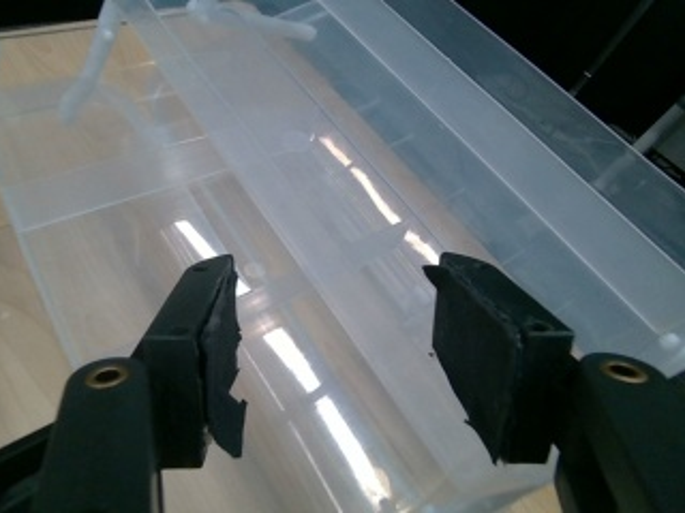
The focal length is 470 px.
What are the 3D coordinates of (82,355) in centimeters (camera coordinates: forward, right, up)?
(28.0, -16.5, -6.3)

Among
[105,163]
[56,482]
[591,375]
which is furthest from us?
[105,163]

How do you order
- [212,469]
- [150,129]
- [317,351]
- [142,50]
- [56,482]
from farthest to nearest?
1. [142,50]
2. [150,129]
3. [317,351]
4. [212,469]
5. [56,482]

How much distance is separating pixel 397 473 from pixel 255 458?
0.09 metres

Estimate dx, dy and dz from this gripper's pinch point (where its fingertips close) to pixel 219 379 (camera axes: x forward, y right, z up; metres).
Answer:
(-0.034, -0.019, -0.015)

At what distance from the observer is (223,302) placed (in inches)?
3.31

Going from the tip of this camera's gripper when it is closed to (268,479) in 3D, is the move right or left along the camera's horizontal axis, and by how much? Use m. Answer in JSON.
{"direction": "left", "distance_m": 0.043}

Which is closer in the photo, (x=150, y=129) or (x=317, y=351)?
(x=317, y=351)

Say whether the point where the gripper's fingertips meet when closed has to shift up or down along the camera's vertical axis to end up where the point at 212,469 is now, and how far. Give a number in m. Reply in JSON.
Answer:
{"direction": "down", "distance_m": 0.119}

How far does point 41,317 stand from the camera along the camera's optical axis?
28.7 cm

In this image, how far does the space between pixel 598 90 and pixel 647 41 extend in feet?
0.71

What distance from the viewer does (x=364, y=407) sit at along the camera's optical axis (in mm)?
316

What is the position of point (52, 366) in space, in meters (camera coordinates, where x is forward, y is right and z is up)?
(0.272, -0.180, -0.069)

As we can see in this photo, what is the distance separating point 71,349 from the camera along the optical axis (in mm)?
281

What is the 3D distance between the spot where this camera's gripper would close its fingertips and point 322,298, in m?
0.24

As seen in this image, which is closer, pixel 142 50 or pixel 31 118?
pixel 31 118

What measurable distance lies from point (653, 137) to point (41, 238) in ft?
5.07

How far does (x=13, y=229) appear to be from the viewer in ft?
1.03

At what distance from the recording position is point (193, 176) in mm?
385

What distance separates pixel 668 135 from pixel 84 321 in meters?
1.56

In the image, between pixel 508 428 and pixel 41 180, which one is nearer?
pixel 508 428

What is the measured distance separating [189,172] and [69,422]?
1.174 feet

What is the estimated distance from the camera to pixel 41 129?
0.37 m

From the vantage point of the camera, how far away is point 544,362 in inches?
2.85

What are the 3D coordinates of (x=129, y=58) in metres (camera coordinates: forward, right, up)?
(0.444, -0.212, 0.198)

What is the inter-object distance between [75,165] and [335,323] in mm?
245

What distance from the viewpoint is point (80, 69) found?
0.42 m
